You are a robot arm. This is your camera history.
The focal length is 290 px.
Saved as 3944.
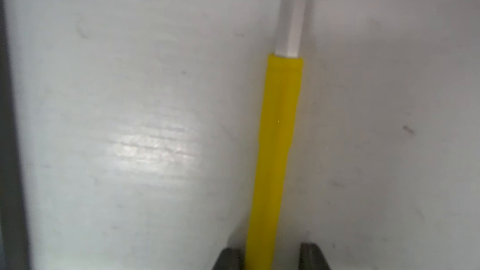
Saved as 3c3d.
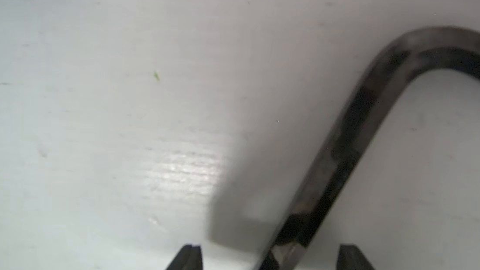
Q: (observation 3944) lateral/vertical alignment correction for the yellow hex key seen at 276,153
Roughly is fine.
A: right 0 centimeters, up 4 centimeters
